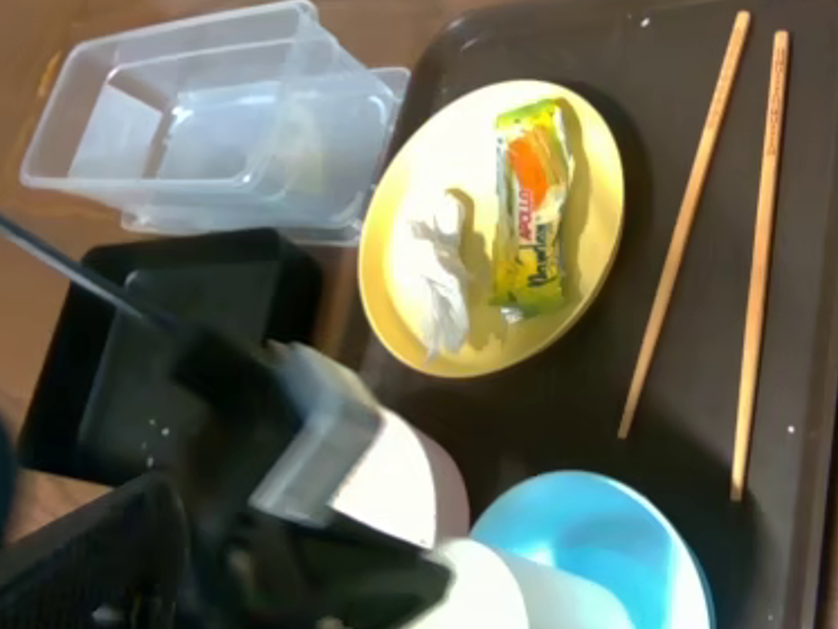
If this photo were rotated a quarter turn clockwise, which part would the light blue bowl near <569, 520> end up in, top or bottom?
bottom
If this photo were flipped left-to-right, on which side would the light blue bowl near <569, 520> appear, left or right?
left
